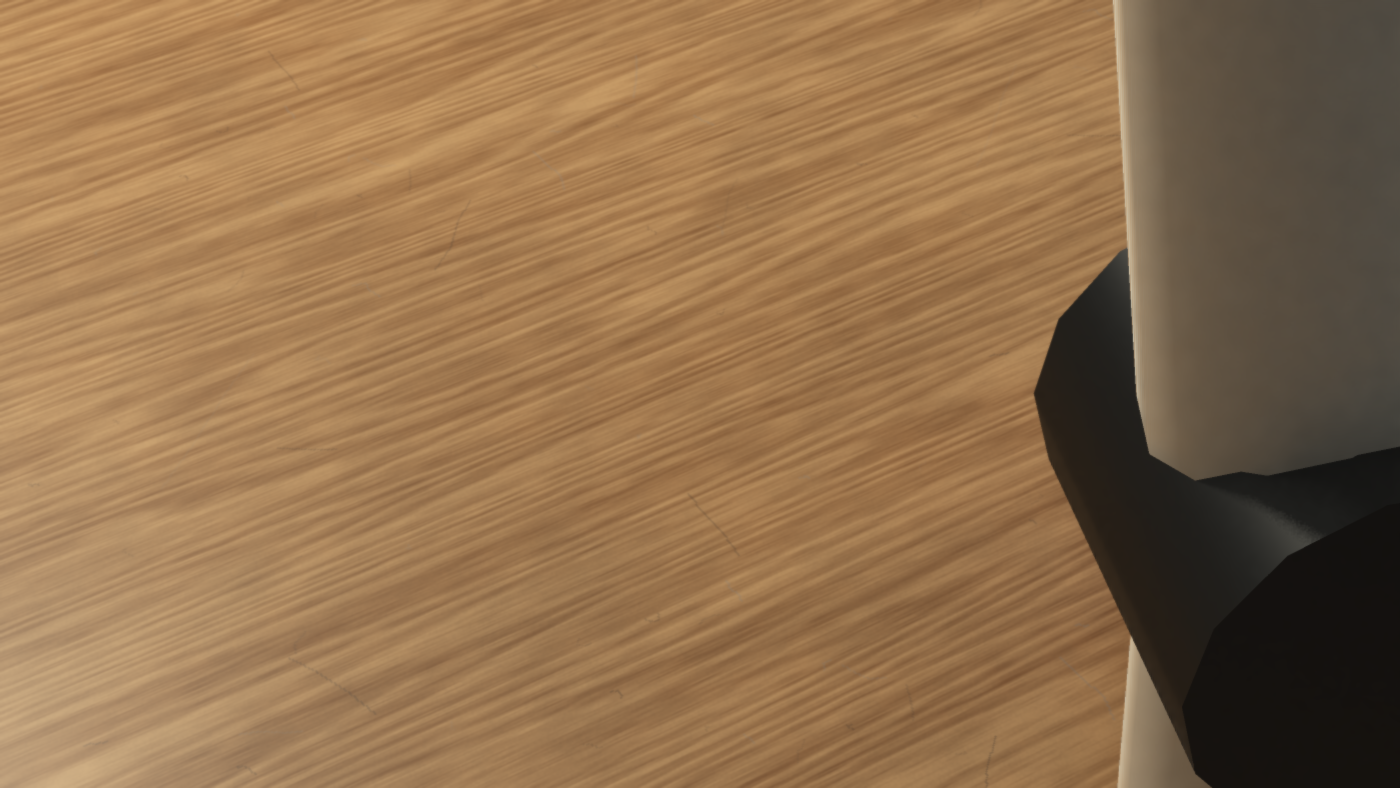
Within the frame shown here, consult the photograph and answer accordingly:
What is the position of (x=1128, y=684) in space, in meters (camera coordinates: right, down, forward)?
(0.075, 0.051, 0.468)

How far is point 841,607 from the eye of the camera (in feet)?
2.229

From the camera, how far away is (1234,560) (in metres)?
0.395

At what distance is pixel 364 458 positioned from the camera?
73.2 centimetres

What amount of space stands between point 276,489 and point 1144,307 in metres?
0.373

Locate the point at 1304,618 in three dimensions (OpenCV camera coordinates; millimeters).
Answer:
(89, 33, 395)

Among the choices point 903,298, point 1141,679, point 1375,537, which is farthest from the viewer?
point 903,298

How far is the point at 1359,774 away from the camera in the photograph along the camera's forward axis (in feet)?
1.378

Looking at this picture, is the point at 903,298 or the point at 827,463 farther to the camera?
the point at 903,298

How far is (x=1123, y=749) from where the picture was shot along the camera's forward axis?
1.566 feet

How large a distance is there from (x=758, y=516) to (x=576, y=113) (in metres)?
0.205

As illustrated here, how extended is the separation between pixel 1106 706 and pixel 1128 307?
9.11 inches

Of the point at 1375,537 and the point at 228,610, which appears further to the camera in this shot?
the point at 228,610

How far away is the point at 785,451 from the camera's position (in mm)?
728

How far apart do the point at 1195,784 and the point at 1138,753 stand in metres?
0.015

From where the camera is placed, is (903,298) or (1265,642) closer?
(1265,642)

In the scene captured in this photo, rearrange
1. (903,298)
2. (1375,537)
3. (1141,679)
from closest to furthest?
(1375,537) → (1141,679) → (903,298)

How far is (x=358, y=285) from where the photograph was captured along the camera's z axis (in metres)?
0.795

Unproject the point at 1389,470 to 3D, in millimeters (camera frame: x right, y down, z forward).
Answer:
(100, 11, 390)

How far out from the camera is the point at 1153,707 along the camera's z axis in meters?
0.451

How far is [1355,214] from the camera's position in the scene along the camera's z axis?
0.364 metres

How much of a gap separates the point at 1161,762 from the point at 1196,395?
0.280ft

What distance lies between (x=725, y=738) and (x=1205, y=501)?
26.0cm
